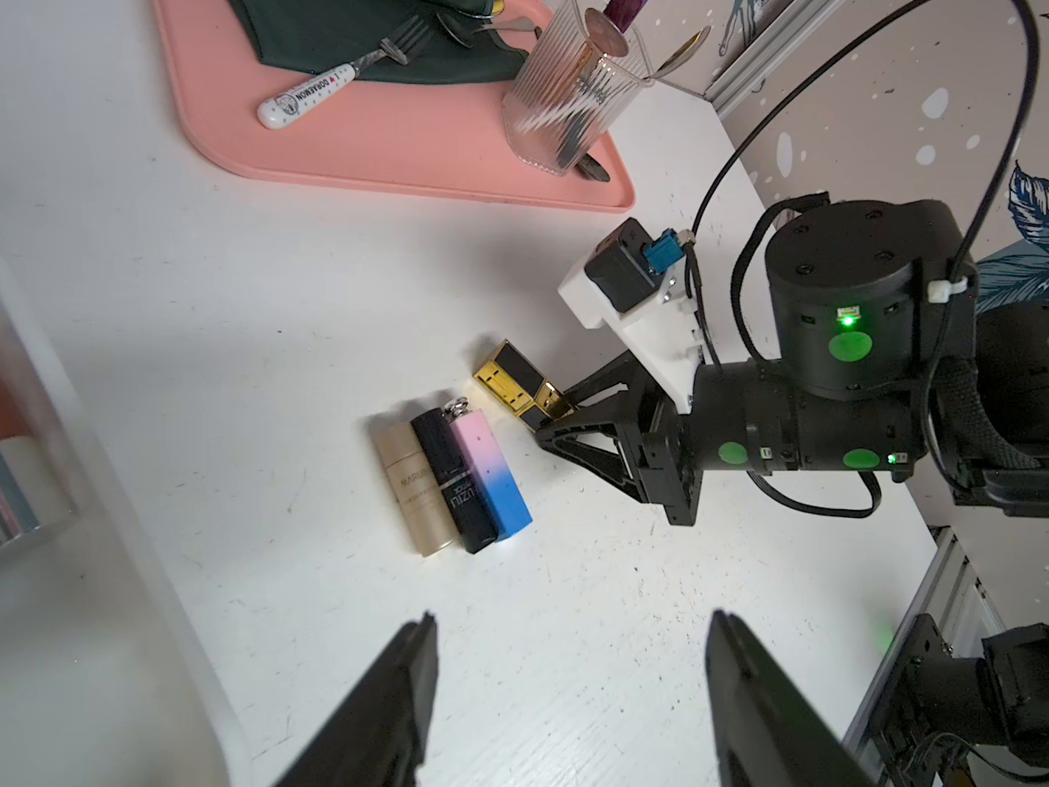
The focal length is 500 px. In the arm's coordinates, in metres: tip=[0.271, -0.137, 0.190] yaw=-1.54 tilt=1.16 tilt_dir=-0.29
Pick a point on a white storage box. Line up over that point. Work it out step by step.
White storage box: at (79, 708)
Where the gripper would land: (330, 677)
Error right in the picture ≈ -0.079 m
Error up in the picture ≈ -0.011 m
Picture right, in the arm's axes = (cos(yaw), sin(yaw)) = (cos(-1.54), sin(-1.54)) = (0.031, -1.000)
Picture up, in the arm's axes = (-sin(yaw), cos(yaw)) = (1.000, 0.031)
Move = error right × picture right + error up × picture up = -0.079 × (0.031, -1.000) + (-0.011) × (1.000, 0.031) = (-0.013, 0.079) m
Goal = tip + move = (0.271, -0.137) + (-0.013, 0.079) = (0.258, -0.058) m
Length of the move = √((-0.013)² + 0.079²) = 0.080 m
Already lined up (within 0.02 m)? 0.080 ≥ 0.02, so no
